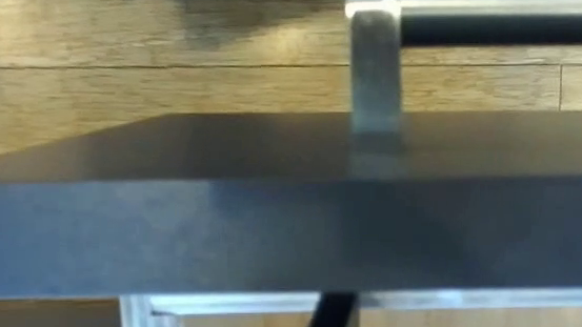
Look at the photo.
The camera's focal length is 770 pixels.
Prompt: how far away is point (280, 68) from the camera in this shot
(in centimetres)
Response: ~105.7 cm.

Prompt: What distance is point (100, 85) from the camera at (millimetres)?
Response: ~1101 mm.

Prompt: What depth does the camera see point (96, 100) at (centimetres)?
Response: ~110.5 cm.

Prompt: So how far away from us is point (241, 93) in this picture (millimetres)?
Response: ~1074 mm.

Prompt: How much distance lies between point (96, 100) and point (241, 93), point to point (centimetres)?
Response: ~19.5 cm.

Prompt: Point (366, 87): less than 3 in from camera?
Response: No.

